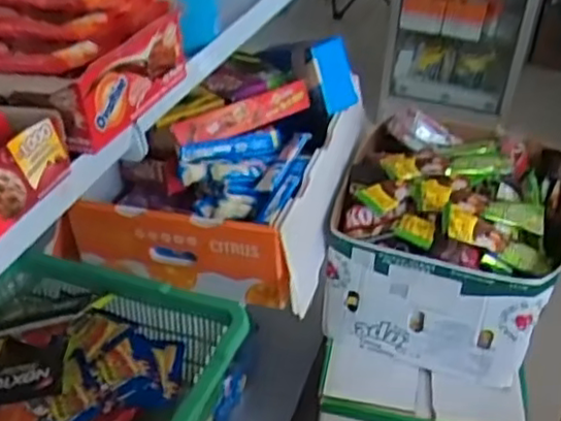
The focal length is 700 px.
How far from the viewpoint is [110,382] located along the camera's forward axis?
753 millimetres

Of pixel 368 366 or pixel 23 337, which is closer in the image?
pixel 23 337

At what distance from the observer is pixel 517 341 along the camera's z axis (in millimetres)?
991

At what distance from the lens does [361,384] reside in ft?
3.690

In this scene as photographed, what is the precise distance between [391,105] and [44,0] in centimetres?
200.7

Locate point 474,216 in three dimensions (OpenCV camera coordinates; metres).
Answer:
(0.282, 0.008, 1.007)

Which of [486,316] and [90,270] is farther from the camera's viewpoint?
[486,316]

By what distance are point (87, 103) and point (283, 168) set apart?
1.682 feet

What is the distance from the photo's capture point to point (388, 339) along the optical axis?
106.6 centimetres

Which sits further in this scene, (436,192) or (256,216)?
(436,192)

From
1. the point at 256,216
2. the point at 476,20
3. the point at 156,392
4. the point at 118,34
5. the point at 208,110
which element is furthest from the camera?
the point at 476,20

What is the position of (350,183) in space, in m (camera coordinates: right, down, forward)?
(0.110, -0.043, 1.104)

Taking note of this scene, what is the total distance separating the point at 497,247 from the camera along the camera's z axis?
987 mm

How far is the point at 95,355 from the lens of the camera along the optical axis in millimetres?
779

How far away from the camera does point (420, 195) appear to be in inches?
41.29

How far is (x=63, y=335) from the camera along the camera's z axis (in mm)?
806

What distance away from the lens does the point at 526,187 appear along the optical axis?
114.2 cm

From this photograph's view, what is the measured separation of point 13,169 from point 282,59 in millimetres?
756

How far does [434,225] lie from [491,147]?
0.223 meters

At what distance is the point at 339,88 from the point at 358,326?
1.330ft

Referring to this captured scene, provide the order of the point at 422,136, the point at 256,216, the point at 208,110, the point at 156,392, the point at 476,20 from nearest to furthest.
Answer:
the point at 156,392
the point at 256,216
the point at 208,110
the point at 422,136
the point at 476,20

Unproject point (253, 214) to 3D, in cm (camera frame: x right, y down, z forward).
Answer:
(-3.6, 0.5, 93.5)

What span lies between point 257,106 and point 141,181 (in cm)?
20.1
